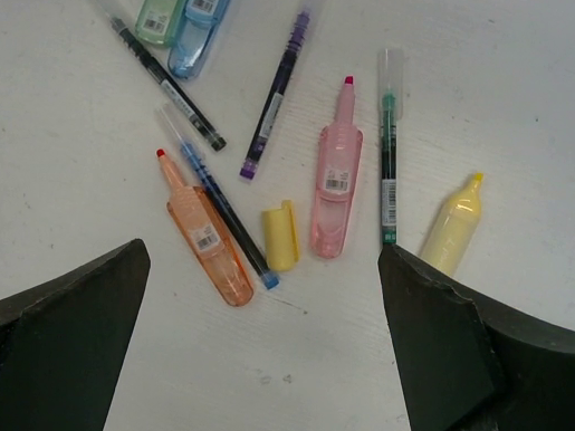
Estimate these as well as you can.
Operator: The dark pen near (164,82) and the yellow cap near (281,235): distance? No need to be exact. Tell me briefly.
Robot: Looks like 0.13 metres.
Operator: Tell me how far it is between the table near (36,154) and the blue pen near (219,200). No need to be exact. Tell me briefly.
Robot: It comes to 0.14 metres.
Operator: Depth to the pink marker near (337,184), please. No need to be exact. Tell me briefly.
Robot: The camera is 0.28 metres from the pink marker near (337,184).
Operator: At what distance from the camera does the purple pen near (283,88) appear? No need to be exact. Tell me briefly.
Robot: Roughly 0.28 metres from the viewpoint.
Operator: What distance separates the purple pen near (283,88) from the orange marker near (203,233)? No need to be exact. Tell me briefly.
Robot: About 0.11 metres apart.
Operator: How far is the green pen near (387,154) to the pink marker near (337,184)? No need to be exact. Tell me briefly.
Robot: 0.04 metres or so.
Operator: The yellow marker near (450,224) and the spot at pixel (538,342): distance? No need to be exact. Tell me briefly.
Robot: About 0.22 metres.
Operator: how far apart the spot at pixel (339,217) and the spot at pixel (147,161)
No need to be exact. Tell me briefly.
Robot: It comes to 0.14 metres.
